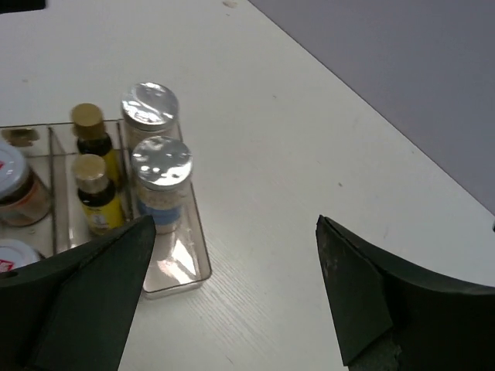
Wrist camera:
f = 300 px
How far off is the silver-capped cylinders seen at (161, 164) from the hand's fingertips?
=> The gap is 164 millimetres.
